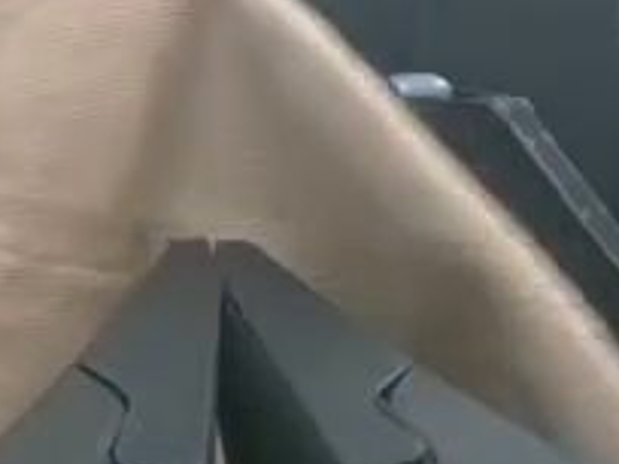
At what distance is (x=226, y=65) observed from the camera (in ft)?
0.380

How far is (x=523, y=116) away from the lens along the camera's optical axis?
730mm

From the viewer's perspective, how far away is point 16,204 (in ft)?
0.383

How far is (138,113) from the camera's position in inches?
4.59

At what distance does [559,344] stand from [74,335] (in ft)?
0.179

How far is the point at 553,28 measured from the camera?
2421 mm

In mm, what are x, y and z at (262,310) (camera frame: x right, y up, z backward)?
(-5, -7, -88)

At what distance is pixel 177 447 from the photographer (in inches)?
2.49

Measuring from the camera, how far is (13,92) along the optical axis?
116 millimetres

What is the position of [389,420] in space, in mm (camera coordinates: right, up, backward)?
(5, -12, -70)

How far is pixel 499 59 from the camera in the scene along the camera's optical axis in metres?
2.586

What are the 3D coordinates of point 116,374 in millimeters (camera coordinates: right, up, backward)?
(-14, -10, -73)

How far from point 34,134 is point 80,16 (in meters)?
0.016

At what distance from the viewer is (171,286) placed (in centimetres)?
9.1
